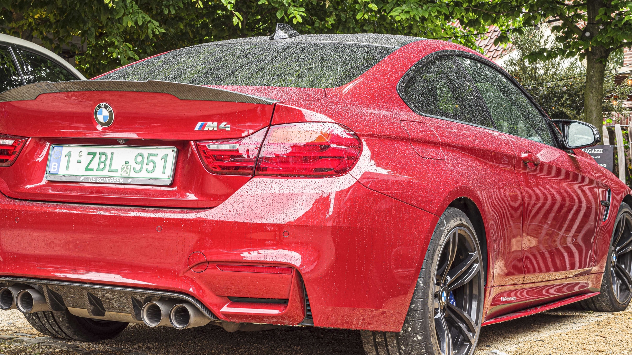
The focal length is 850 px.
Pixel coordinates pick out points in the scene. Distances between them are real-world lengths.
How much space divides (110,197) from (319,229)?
774mm

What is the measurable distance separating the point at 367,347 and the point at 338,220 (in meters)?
0.73

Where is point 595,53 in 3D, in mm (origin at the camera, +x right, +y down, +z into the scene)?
(3418, -1517, 10625)

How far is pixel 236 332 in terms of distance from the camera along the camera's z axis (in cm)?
463

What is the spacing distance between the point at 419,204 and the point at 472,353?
2.90ft

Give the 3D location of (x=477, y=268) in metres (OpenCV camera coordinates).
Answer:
(0.70, 0.39, 3.74)

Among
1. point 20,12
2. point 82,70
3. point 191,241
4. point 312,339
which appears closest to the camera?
point 191,241

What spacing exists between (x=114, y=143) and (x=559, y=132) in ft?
9.65

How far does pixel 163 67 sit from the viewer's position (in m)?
3.93

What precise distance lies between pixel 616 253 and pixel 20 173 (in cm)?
417

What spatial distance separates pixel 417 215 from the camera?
3.24 m

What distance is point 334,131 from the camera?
9.89 feet

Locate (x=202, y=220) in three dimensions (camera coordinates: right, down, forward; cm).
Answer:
(-39, 15, 292)

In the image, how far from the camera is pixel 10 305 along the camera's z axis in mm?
3247

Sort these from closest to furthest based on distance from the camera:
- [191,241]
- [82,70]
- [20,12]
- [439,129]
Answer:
[191,241] → [439,129] → [20,12] → [82,70]

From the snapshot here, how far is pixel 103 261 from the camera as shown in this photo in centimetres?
303

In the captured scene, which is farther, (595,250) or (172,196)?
(595,250)

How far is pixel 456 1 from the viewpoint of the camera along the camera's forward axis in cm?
1086

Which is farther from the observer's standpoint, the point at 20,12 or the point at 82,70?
the point at 82,70

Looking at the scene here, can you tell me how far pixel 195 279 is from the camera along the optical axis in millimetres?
2940

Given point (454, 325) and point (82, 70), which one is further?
point (82, 70)

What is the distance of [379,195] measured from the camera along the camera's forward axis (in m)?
3.08

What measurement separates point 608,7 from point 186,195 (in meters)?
8.47
